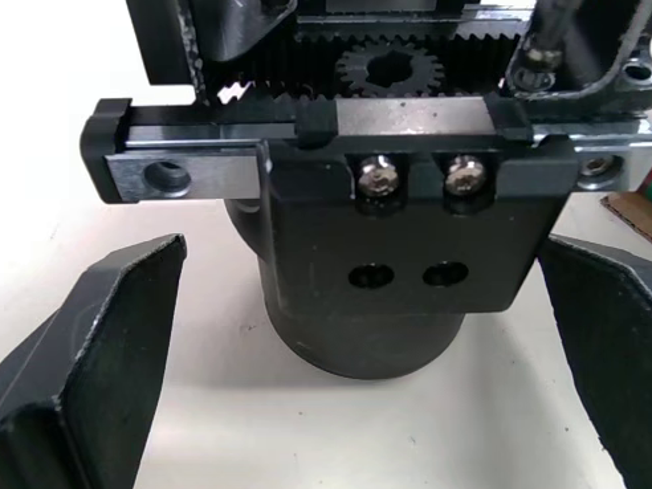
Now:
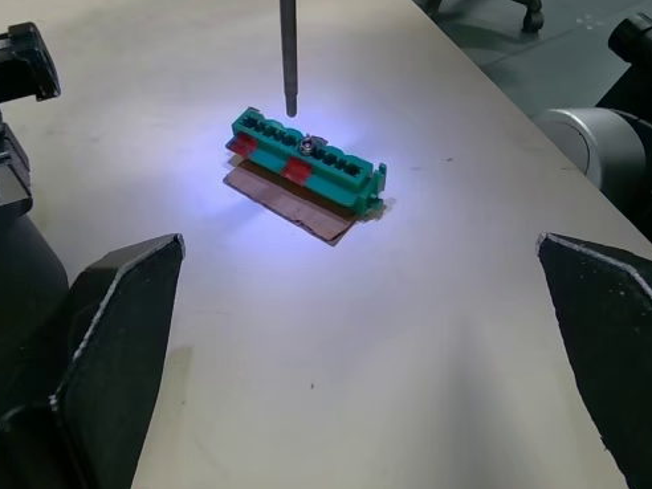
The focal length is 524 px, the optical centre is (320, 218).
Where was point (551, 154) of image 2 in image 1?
out of view
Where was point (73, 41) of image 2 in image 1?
hidden
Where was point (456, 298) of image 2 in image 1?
out of view
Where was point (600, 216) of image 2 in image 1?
out of view
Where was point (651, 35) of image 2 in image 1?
out of view
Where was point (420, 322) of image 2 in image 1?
out of view
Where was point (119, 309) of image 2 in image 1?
on the gripper
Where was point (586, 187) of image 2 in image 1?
out of view
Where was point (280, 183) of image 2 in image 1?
out of view
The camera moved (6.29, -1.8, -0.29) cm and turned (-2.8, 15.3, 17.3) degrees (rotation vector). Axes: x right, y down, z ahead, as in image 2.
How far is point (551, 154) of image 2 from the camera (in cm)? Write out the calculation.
In image 1: out of view, so can't triangulate
Estimated depth ≈ 16.3 cm
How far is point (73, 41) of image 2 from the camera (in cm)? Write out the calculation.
In image 1: hidden, so can't triangulate
Estimated depth ≈ 20.2 cm
